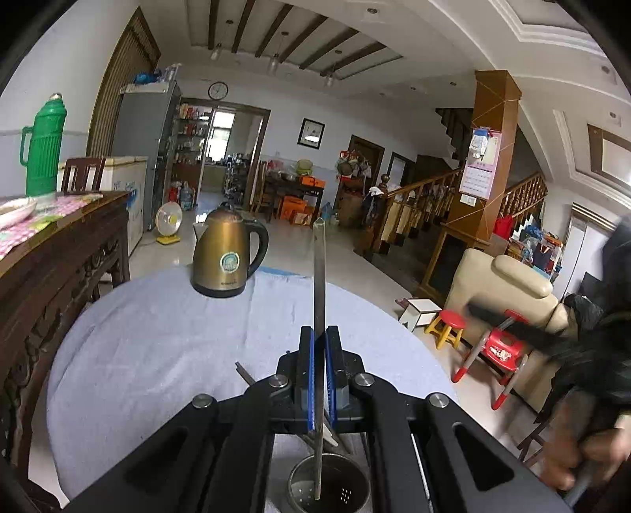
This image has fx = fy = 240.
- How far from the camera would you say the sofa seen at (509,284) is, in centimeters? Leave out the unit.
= 136.9
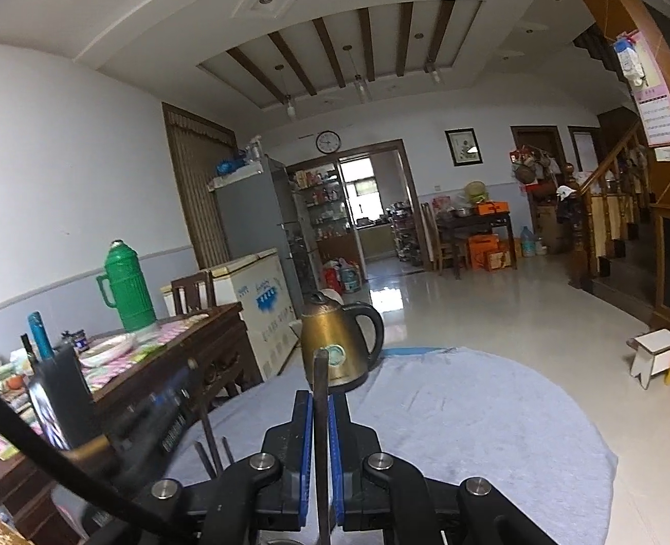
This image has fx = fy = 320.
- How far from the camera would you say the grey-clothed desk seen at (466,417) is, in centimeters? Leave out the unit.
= 50.8
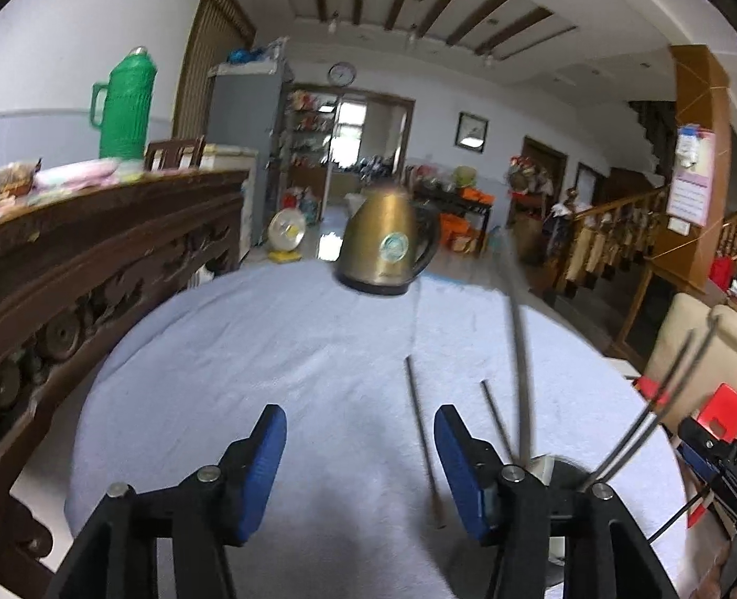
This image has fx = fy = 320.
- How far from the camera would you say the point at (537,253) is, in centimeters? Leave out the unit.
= 428.7
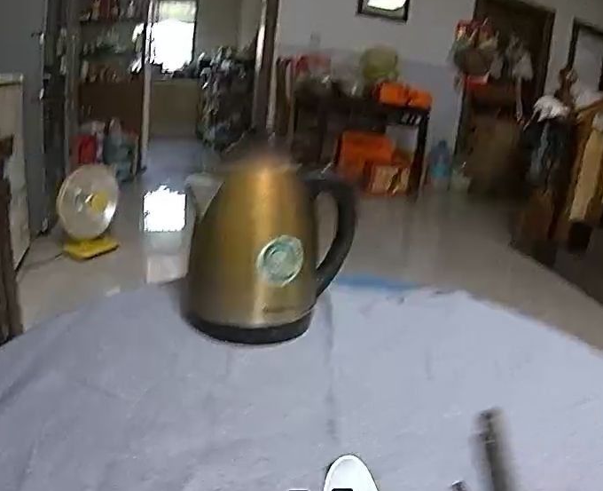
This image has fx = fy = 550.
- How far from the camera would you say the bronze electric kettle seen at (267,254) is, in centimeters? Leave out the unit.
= 58.8
